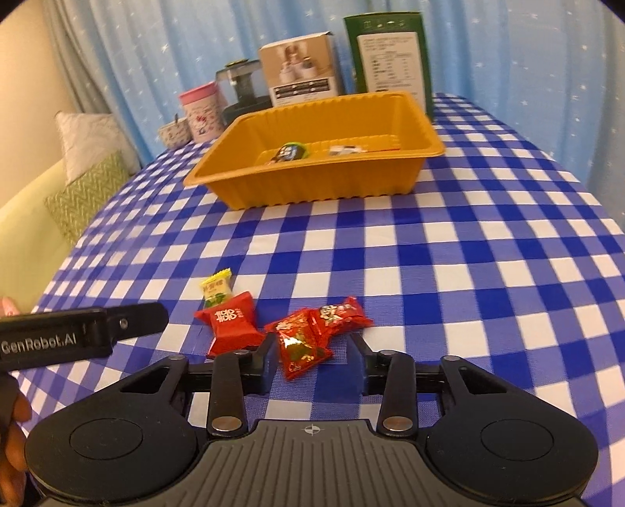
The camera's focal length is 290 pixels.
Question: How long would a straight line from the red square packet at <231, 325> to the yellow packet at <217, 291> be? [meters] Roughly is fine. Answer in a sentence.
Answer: The straight-line distance between the red square packet at <231, 325> and the yellow packet at <217, 291> is 0.06 meters.

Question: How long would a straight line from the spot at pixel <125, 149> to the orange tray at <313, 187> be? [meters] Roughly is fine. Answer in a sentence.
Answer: The straight-line distance between the spot at pixel <125, 149> and the orange tray at <313, 187> is 1.32 meters.

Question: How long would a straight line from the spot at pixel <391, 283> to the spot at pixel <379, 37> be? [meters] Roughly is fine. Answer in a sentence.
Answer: The straight-line distance between the spot at pixel <391, 283> and the spot at pixel <379, 37> is 0.39 meters.

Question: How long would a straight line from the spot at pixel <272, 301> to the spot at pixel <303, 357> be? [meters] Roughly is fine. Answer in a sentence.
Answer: The straight-line distance between the spot at pixel <272, 301> and the spot at pixel <303, 357> is 0.07 meters.

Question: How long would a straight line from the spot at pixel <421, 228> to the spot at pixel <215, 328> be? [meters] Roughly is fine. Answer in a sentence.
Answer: The straight-line distance between the spot at pixel <421, 228> and the spot at pixel <215, 328> is 0.19 meters.

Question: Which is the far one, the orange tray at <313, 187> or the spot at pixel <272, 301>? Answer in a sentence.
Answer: Comparing how far the orange tray at <313, 187> and the spot at pixel <272, 301> are from the camera, the farther is the orange tray at <313, 187>.

